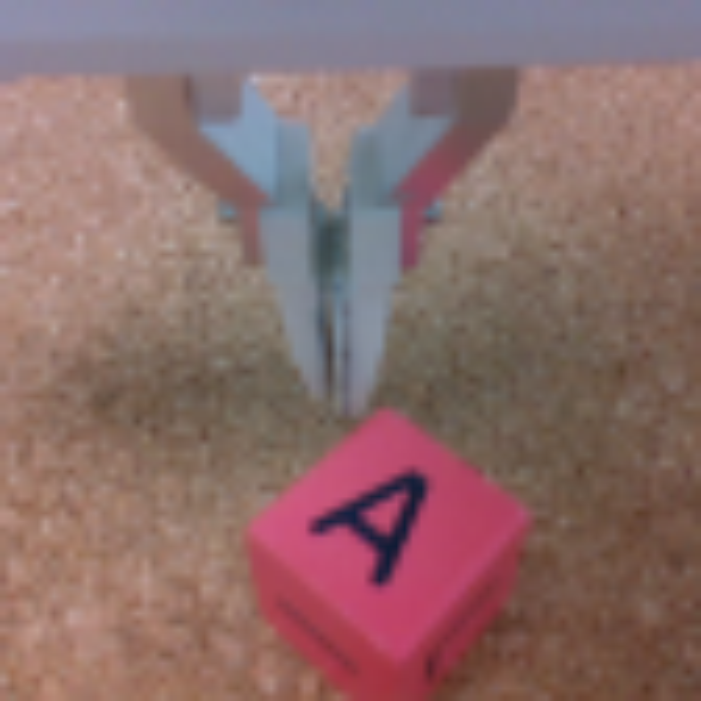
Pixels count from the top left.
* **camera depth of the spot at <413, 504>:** 15.1 centimeters
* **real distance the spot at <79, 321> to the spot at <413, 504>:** 11.6 centimeters
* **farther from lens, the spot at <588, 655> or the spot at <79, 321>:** the spot at <79, 321>
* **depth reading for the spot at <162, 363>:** 21.8 centimeters
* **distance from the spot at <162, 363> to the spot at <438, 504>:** 9.4 centimeters
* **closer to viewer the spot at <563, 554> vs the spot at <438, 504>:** the spot at <438, 504>
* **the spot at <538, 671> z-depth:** 16.8 centimeters
